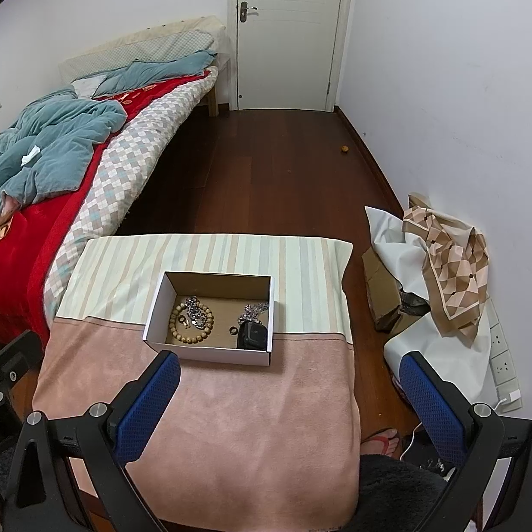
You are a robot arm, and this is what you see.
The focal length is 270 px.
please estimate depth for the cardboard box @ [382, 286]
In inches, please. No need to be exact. 33 in or so.
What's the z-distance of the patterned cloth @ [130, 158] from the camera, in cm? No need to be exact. 68 cm.
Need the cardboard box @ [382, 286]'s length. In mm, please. 249 mm, roughly.
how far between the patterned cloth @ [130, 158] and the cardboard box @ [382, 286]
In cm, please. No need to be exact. About 94 cm apart.
